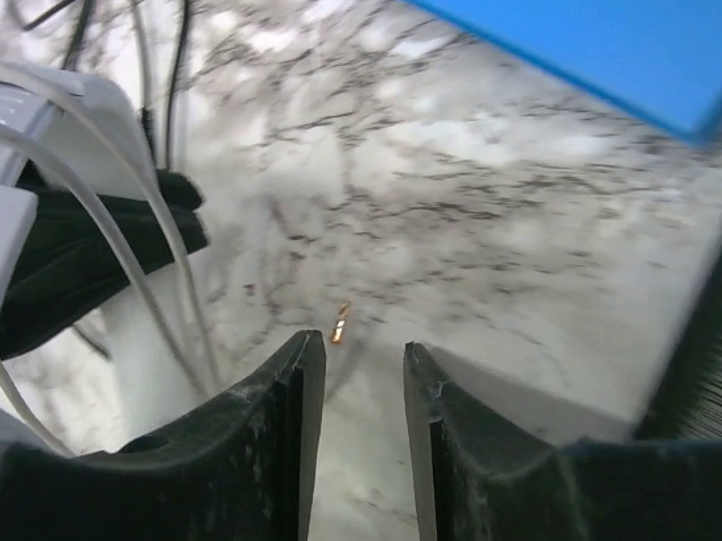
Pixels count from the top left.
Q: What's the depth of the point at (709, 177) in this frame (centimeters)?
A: 10.4 centimetres
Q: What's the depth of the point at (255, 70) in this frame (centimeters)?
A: 21.4 centimetres
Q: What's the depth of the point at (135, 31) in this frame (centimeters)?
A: 29.2 centimetres
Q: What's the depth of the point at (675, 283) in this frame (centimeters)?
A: 10.7 centimetres
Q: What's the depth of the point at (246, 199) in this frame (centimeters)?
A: 21.4 centimetres
